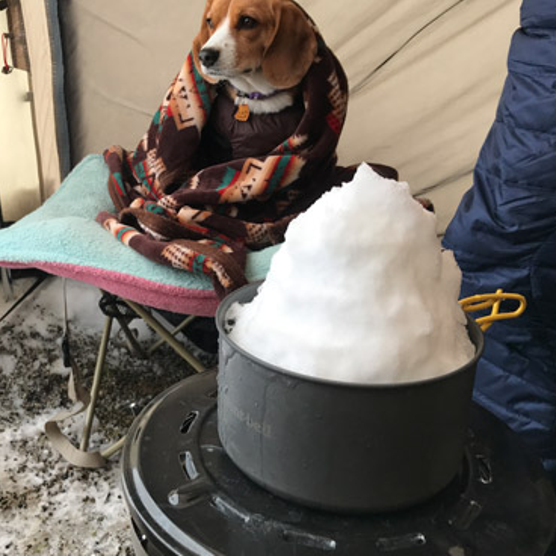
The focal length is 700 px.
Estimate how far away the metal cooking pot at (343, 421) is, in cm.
64.6
